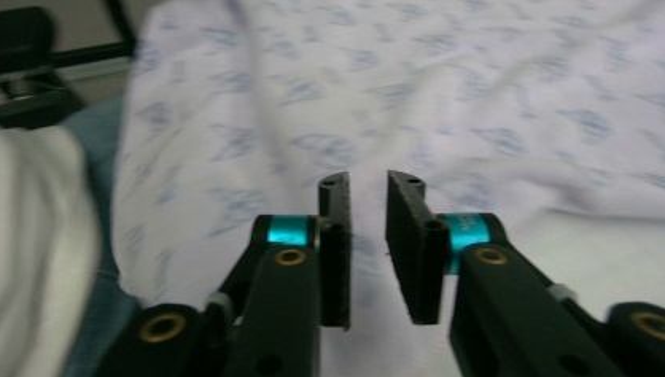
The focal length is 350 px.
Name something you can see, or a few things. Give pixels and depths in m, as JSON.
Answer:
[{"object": "cloth", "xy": [439, 86], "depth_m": 0.227}]

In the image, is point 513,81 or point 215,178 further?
point 513,81

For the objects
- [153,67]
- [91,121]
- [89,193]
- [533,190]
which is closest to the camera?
[533,190]

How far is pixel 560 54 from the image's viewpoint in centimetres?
24.8

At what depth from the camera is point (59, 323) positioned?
0.206 metres

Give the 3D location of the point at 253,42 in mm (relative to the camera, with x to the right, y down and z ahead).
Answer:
(-59, -109, 257)

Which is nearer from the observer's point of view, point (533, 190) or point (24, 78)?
point (533, 190)

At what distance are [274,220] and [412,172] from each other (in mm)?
120

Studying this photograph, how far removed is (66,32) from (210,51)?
1464 mm

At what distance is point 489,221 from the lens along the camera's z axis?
0.268ft

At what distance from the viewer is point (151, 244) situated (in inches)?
6.52

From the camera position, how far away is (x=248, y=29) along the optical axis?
268 millimetres

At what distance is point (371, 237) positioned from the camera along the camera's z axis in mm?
165

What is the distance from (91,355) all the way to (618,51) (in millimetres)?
411

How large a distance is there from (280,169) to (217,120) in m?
0.057

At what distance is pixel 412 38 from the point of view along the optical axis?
0.851 ft

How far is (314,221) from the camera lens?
0.272ft

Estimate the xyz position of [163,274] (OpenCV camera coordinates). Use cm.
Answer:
(-7.7, 3.9, 15.6)
